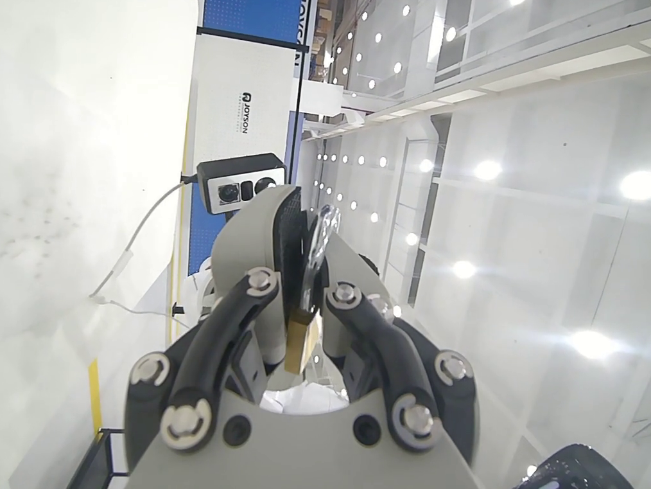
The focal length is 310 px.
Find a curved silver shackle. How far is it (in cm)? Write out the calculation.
Location: (326, 223)
Edges: (303, 311), (332, 205)
Apparent size = √((332 − 303)² + (311 − 205)²) = 110 px
Actual size ≈ 4.3 cm
Depth = focal length × actual size ÷ apparent size = 310 × 4.3 ÷ 110 = 12.1 cm
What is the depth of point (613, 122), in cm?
306.7
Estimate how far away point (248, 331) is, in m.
0.09
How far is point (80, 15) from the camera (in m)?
0.26
